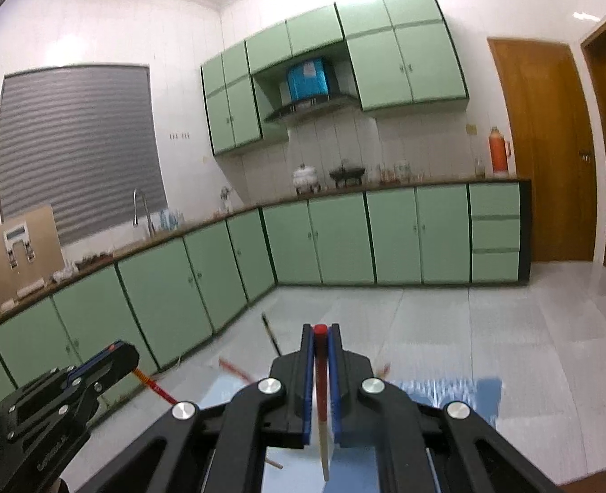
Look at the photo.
<question>Hey, which is nearer the camera, pixel [227, 162] or pixel [157, 340]?</question>
<answer>pixel [157, 340]</answer>
<question>Assess if pixel [373, 193] is at a larger distance from the camera than pixel [174, 342]. Reply YES or NO.</question>
<answer>YES</answer>
<question>What's the camera depth reading for pixel [524, 106] (m)?</question>
<answer>1.49</answer>
